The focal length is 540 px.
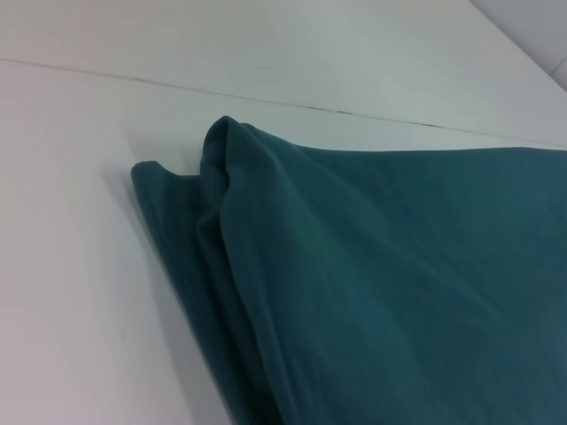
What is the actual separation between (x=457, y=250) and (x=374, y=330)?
13.2 centimetres

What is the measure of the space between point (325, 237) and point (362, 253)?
0.082 ft

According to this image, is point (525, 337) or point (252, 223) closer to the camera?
point (252, 223)

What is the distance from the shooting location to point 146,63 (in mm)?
367

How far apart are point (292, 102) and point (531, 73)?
1.963ft

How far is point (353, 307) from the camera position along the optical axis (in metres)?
0.25

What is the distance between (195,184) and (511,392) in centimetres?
19.0

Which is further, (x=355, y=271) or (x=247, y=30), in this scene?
(x=247, y=30)

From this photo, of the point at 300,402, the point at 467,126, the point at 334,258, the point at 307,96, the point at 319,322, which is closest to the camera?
the point at 300,402

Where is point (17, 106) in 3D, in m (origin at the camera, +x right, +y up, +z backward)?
(-0.134, 0.057, -0.282)

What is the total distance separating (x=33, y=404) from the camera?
184 millimetres

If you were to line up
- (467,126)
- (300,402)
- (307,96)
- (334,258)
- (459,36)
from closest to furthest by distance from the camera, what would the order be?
(300,402), (334,258), (307,96), (467,126), (459,36)

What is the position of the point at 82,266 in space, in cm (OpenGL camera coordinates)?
(-8.3, -2.2, -23.1)

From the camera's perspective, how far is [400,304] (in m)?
0.28

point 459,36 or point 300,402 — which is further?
point 459,36

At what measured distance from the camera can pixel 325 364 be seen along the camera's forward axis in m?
0.22

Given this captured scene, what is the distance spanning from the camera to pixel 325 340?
22.9 centimetres

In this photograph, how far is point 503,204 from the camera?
16.90 inches

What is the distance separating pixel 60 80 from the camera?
31.3 cm

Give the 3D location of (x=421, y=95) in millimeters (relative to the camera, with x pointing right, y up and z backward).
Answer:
(149, 126, -564)

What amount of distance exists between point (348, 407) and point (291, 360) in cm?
2.8

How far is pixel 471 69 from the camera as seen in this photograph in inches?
28.27

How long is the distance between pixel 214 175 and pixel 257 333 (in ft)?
0.33
